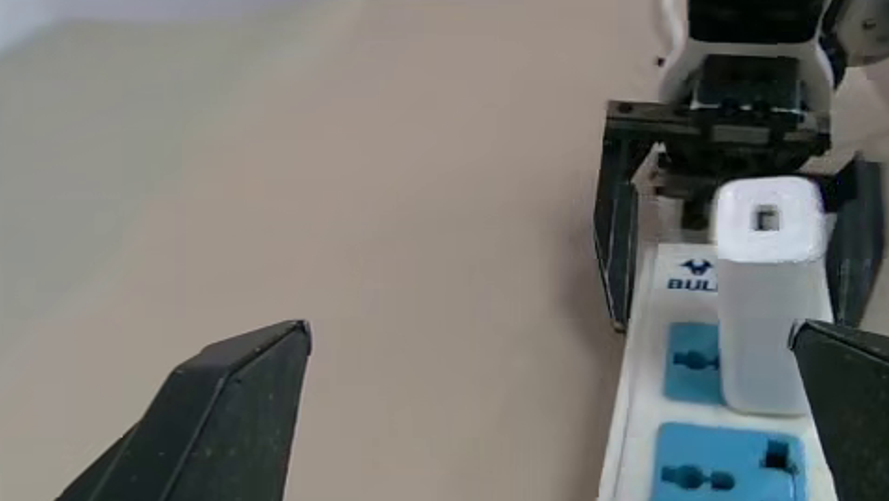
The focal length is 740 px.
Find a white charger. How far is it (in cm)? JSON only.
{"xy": [770, 222], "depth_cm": 17.2}
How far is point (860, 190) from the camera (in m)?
0.234
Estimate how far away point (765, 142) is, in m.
0.258
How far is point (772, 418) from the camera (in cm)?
18.1
